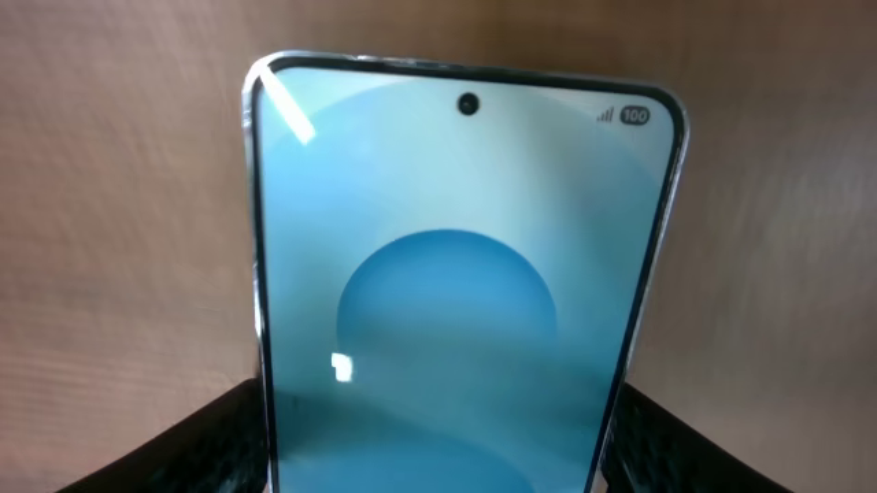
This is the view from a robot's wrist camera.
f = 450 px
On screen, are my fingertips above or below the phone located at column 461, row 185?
below
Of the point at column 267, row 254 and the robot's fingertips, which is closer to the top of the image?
the point at column 267, row 254
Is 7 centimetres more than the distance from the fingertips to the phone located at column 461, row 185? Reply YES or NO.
YES
